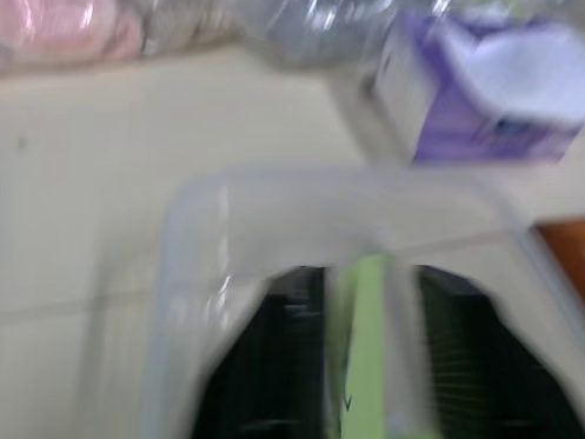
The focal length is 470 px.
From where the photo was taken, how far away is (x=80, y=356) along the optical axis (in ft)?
0.670

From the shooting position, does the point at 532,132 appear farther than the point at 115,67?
No

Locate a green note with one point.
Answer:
[367, 350]

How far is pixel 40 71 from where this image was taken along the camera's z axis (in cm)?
37.1

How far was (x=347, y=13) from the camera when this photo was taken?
39.7 cm

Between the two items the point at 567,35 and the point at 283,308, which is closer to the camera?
the point at 283,308

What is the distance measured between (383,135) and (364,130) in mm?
15

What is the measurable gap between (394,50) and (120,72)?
0.724 ft

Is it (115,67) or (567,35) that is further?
(115,67)

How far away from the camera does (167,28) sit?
15.22 inches

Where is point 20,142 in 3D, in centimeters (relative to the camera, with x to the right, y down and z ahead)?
(-18.0, -5.0, 31.9)

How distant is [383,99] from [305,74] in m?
0.086

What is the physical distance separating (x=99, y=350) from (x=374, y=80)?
12.05 inches

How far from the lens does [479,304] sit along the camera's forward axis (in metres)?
0.076

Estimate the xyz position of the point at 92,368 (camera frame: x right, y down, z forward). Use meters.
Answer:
(-0.085, 0.064, 0.199)

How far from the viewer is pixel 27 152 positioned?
0.311 metres

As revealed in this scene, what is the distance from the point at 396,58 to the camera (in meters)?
0.330

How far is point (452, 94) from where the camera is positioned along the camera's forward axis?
27.5 cm
